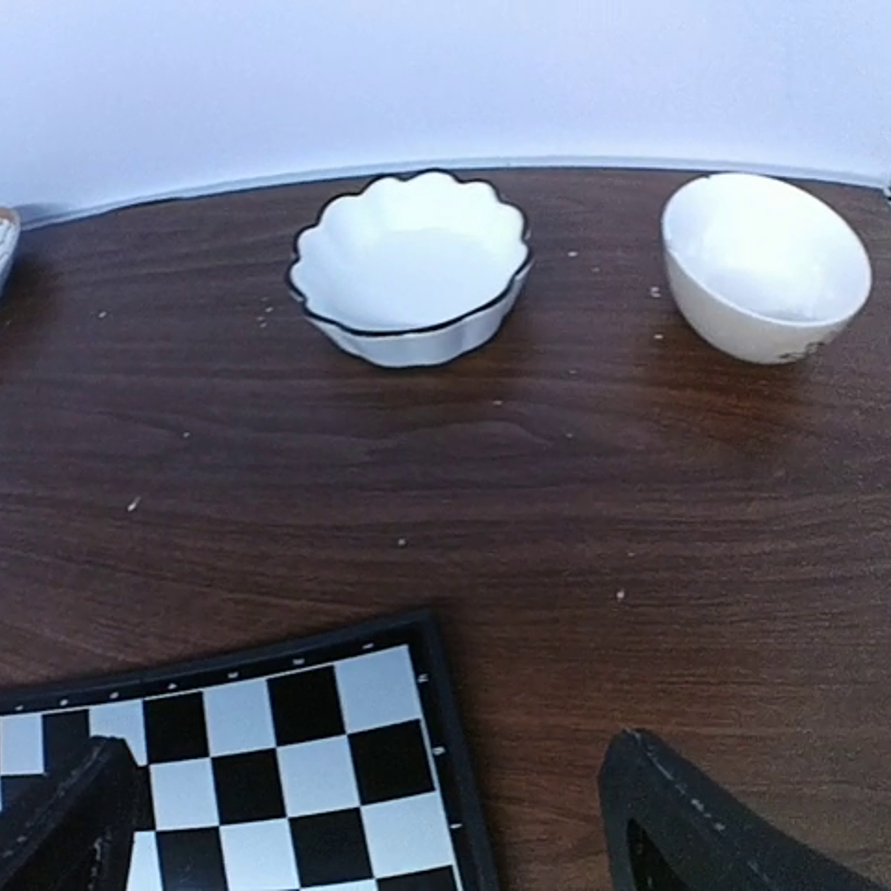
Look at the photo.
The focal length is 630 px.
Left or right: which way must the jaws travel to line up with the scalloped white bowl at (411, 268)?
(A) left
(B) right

B

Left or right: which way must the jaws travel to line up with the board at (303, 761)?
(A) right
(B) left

B

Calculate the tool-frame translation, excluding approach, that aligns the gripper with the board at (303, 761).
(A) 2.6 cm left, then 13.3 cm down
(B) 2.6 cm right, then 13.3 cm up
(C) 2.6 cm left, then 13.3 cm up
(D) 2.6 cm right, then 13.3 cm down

A

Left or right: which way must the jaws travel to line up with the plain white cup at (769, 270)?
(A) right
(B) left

A

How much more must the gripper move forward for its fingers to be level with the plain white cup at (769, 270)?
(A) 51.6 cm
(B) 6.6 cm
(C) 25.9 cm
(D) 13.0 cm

C

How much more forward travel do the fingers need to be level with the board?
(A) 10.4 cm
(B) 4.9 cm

A

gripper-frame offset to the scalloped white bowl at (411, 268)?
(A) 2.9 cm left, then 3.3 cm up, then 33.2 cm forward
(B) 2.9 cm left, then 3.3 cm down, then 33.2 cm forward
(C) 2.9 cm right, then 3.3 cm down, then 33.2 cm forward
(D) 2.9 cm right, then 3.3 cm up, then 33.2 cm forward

D

